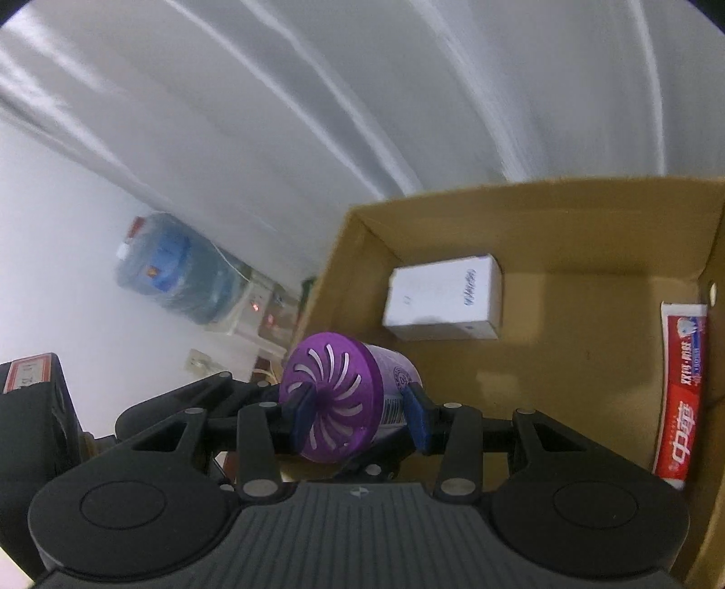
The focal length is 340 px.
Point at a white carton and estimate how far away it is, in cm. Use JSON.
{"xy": [444, 304], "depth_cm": 27.6}
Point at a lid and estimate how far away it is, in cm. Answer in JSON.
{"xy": [343, 394], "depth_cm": 13.3}
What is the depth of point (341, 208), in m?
0.577
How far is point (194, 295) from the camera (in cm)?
93.9
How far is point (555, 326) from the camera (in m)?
0.241
